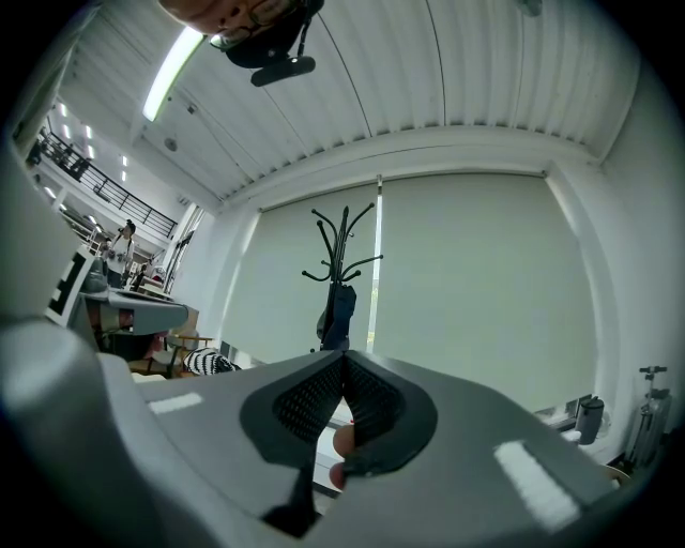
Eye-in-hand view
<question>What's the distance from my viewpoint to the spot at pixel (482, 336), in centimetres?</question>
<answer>73.6 centimetres.</answer>
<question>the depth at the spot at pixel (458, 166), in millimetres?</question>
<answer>1094 millimetres.</answer>
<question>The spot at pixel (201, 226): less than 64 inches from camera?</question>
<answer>No.</answer>
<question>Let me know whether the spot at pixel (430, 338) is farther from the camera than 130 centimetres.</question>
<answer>No.</answer>
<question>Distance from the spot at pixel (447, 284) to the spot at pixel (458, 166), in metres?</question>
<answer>1.066 metres.</answer>
